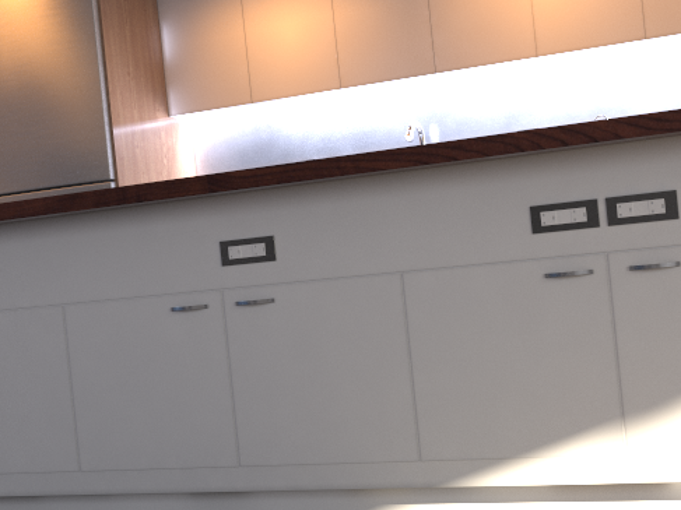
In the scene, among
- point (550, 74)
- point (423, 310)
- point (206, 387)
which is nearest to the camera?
point (423, 310)

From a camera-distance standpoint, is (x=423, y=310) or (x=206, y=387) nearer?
(x=423, y=310)

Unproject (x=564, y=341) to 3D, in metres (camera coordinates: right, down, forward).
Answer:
(0.54, 0.21, 2.99)

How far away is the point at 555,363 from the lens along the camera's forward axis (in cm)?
300

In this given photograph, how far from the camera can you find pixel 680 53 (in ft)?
18.6

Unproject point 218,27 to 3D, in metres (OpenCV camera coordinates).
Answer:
(-0.62, -1.16, 6.29)

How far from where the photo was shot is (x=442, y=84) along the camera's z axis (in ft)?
20.0

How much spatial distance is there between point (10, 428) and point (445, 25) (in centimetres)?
309

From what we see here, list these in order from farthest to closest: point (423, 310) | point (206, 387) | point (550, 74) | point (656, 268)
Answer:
point (550, 74) → point (206, 387) → point (423, 310) → point (656, 268)

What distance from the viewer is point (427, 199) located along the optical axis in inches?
122

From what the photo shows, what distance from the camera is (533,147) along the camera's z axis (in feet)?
9.47

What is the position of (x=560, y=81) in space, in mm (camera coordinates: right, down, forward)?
(1034, -817, 5881)

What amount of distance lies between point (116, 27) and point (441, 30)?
1.58m

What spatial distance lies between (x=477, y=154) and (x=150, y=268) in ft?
3.34

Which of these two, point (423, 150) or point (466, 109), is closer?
point (423, 150)

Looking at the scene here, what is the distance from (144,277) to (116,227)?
17 cm

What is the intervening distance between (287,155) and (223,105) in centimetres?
43

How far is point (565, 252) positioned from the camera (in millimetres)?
2985

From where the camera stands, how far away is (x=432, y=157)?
2.98 m

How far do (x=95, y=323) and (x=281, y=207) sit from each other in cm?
67

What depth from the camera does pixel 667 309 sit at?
2.90 m

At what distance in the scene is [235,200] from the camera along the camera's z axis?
3.31m

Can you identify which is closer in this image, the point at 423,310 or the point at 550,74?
the point at 423,310
